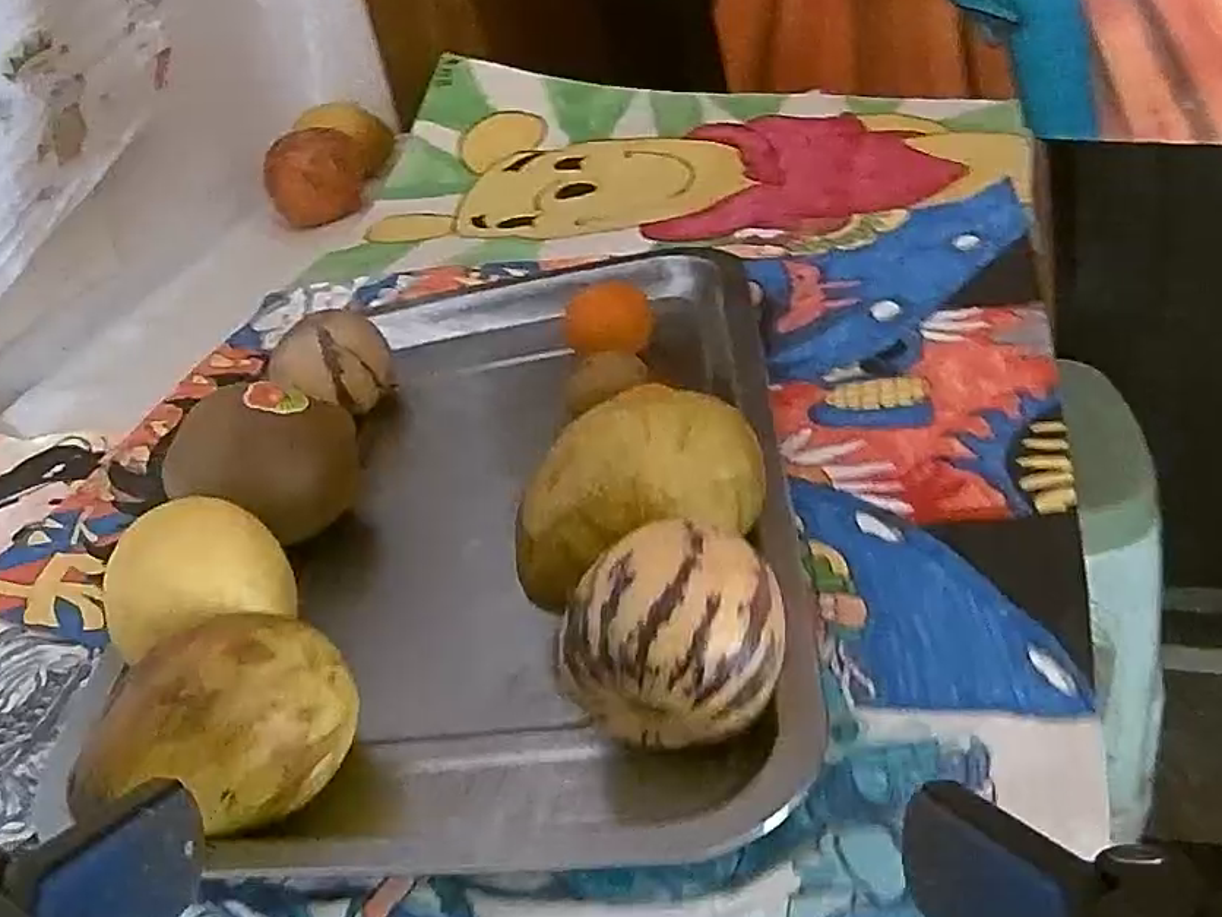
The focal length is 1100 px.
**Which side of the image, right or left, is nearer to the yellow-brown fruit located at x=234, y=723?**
left

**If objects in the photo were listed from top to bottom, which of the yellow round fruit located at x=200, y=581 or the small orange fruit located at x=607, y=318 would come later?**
the yellow round fruit

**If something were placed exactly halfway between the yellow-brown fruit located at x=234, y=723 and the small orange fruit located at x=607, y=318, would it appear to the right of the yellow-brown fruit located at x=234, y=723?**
yes

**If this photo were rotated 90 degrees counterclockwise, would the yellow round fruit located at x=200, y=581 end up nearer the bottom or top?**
bottom

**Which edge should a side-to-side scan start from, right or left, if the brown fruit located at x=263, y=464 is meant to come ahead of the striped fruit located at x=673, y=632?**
left

